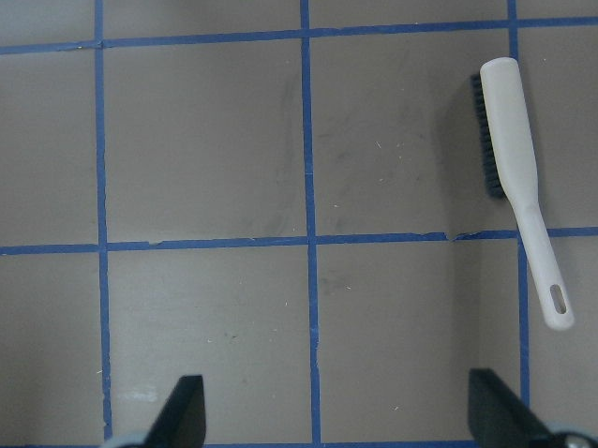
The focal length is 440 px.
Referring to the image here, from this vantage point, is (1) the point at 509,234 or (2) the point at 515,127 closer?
(2) the point at 515,127

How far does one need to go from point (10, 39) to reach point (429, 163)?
511 mm

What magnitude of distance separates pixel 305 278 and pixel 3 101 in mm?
413

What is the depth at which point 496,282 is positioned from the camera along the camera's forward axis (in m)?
0.489

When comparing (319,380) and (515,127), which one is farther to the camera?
(319,380)

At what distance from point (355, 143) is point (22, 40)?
1.345 feet

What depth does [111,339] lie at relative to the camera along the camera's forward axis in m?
0.507

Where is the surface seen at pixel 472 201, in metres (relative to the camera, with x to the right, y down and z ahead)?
(0.196, -0.025, 0.490)

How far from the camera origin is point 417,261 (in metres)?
0.493

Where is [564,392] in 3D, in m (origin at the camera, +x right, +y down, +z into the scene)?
(0.299, 0.189, 0.485)

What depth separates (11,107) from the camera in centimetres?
51.2

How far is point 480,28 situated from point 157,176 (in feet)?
1.325

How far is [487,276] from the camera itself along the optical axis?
1.605 feet

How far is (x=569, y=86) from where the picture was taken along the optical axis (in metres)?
0.485

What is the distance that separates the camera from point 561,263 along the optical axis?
486 millimetres

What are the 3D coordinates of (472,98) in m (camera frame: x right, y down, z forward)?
(0.196, -0.141, 0.490)

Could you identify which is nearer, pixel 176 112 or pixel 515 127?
pixel 515 127

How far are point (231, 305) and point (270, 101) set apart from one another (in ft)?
0.781

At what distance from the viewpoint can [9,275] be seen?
1.683 ft

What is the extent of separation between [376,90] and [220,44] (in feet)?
0.612

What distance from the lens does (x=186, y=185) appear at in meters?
0.504
